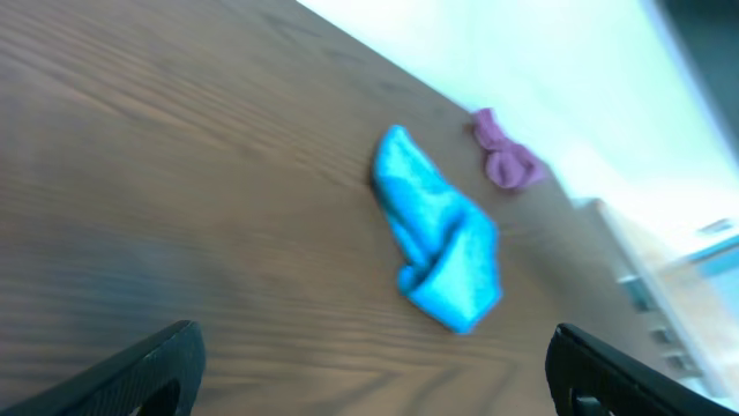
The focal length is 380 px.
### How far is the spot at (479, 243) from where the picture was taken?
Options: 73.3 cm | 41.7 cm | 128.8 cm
41.7 cm

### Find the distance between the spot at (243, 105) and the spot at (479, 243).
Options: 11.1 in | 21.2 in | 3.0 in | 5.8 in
11.1 in

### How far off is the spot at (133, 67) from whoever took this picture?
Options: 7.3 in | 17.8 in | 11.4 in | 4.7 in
11.4 in

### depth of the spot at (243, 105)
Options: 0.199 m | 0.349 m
0.349 m

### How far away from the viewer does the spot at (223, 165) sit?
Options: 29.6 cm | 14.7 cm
29.6 cm

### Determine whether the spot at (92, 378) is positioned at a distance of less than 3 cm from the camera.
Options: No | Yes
No

